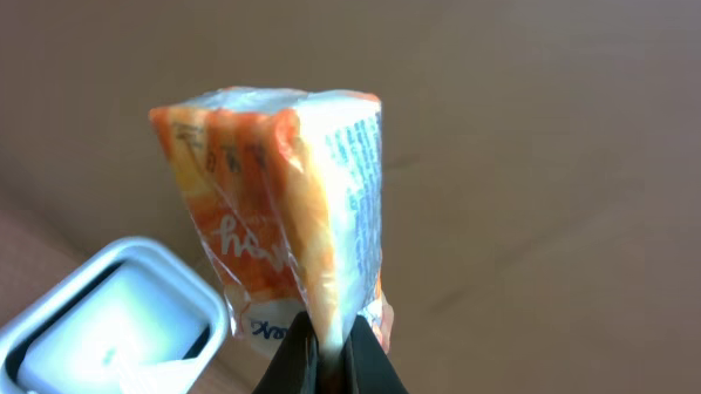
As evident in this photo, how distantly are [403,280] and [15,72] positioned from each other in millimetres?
305

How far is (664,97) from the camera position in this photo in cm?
19.8

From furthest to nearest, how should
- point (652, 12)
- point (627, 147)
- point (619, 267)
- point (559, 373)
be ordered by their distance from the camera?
point (559, 373)
point (619, 267)
point (627, 147)
point (652, 12)

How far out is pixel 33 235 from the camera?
0.878ft

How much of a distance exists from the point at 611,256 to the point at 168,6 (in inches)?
12.20

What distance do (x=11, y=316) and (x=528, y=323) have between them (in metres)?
0.338

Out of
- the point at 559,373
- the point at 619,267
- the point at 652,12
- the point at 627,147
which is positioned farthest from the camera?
the point at 559,373

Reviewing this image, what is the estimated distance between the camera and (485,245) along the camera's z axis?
0.250 m

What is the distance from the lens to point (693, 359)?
0.262 metres

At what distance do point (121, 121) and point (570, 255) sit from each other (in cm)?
31.0

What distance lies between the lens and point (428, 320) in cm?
28.1

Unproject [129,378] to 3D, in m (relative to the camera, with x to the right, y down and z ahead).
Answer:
(-0.113, 0.093, 0.191)

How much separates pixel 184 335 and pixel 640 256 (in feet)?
0.911

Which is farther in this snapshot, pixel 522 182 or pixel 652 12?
pixel 522 182

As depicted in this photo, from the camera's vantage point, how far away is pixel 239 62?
22.7 centimetres

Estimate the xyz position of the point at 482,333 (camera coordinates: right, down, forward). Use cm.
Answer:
(9.6, 9.9, 27.9)

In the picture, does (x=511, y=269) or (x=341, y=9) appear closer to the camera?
(x=341, y=9)

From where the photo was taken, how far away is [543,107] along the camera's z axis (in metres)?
0.210

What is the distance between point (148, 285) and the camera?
0.215 metres

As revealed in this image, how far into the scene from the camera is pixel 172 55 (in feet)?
0.760

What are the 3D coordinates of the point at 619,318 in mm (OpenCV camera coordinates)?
(180, 81, 258)

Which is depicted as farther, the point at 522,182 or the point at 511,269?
the point at 511,269

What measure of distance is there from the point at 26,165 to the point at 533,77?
356mm
